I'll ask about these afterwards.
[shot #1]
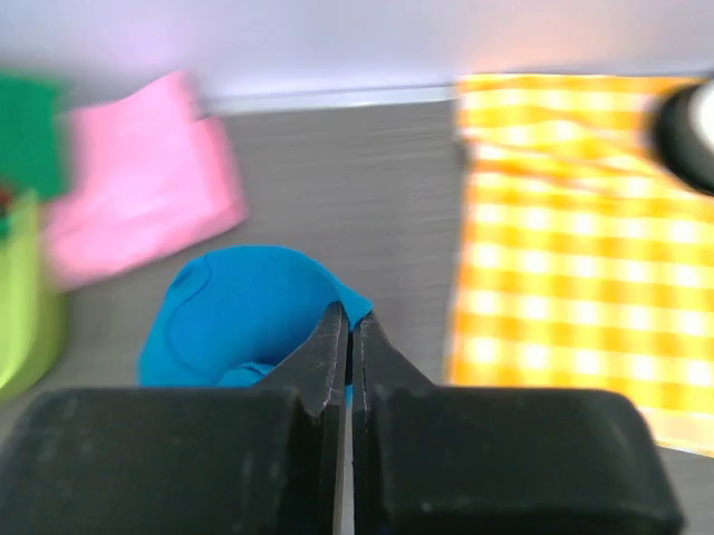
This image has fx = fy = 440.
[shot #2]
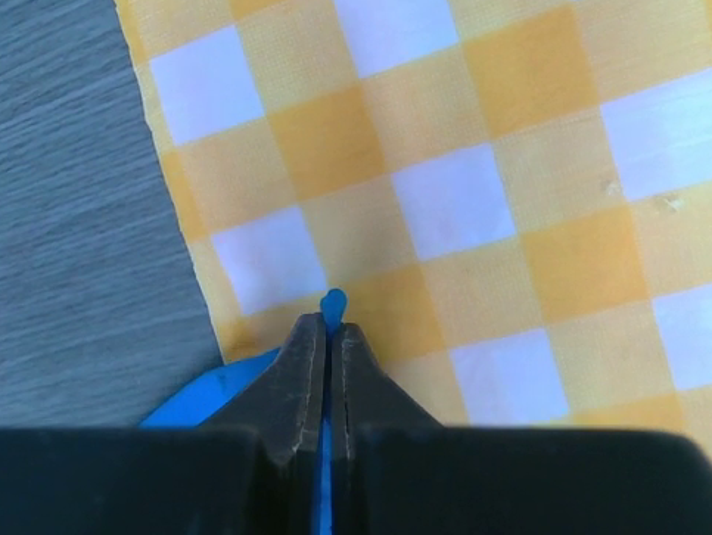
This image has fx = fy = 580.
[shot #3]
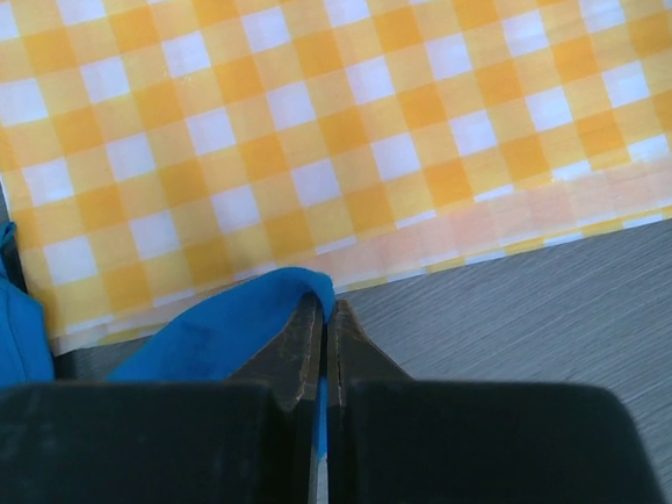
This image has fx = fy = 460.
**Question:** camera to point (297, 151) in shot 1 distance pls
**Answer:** Approximately 52.4 cm.

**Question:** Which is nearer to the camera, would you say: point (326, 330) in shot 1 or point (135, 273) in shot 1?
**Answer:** Point (326, 330) in shot 1.

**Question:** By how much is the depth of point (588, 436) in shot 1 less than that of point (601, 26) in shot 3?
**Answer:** 25.8 cm.

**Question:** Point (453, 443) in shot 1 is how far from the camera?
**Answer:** Approximately 3.2 cm.

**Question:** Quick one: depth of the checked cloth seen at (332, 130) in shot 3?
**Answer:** Approximately 28.3 cm.

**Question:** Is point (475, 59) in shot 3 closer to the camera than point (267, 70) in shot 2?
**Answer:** No.

